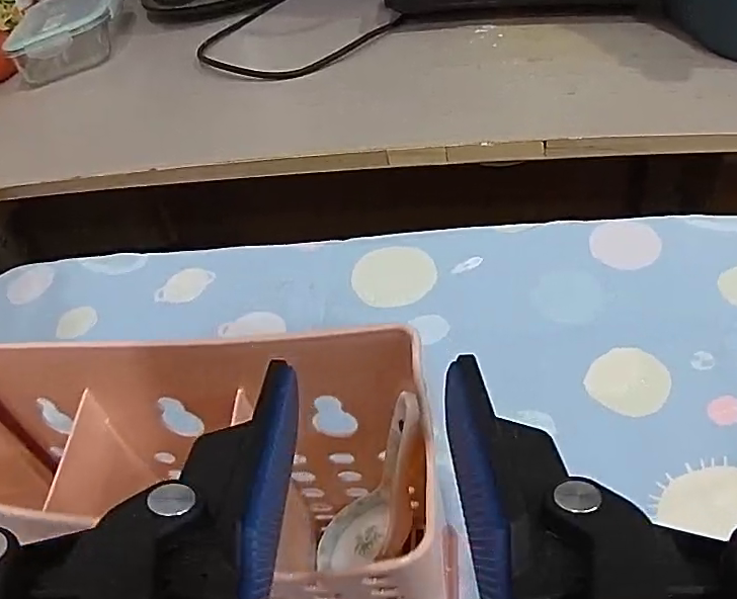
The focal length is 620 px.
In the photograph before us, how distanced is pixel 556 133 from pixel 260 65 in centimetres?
30.7

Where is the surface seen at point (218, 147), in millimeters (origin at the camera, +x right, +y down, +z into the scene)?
(-122, -122, 489)

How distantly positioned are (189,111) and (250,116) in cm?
7.0

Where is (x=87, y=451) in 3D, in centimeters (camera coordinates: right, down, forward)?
(-10.3, 5.9, 21.2)

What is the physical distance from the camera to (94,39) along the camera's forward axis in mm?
642

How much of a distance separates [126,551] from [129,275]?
417mm

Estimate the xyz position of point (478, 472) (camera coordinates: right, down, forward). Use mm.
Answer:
(17, 27, 95)

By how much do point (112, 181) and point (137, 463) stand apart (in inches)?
12.95

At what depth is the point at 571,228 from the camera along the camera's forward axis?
0.408 meters

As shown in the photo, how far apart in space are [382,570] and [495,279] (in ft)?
0.805

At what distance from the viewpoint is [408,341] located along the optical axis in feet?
0.592

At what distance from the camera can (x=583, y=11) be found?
0.573 meters

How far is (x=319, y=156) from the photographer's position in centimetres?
45.8

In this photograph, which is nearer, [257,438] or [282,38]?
[257,438]

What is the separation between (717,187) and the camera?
1.870 feet

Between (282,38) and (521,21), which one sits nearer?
(521,21)

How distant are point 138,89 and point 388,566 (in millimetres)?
572

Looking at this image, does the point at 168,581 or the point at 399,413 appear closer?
the point at 168,581

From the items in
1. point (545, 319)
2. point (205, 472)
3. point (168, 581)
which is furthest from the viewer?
point (545, 319)

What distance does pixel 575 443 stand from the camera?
0.300 metres

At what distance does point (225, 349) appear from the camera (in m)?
0.194

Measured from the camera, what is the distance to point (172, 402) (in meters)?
0.219

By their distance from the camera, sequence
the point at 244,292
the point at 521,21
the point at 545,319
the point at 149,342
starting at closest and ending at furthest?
the point at 149,342, the point at 545,319, the point at 244,292, the point at 521,21
